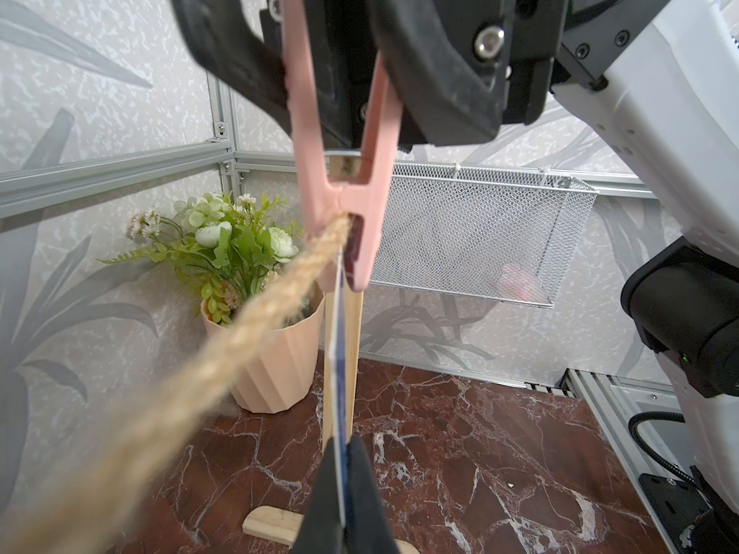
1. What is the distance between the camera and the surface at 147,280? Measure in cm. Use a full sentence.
The depth of the surface at 147,280 is 45.1 cm.
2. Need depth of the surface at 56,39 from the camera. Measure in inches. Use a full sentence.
The surface at 56,39 lies at roughly 11.7 in from the camera.
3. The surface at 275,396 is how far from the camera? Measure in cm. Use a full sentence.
The surface at 275,396 is at a depth of 50.7 cm.
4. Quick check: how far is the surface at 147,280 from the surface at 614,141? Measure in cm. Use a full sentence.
The distance of the surface at 147,280 from the surface at 614,141 is about 55.8 cm.
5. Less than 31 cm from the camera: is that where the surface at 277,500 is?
no
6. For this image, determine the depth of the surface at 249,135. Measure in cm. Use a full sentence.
Measured from the camera, the surface at 249,135 is 57.9 cm away.
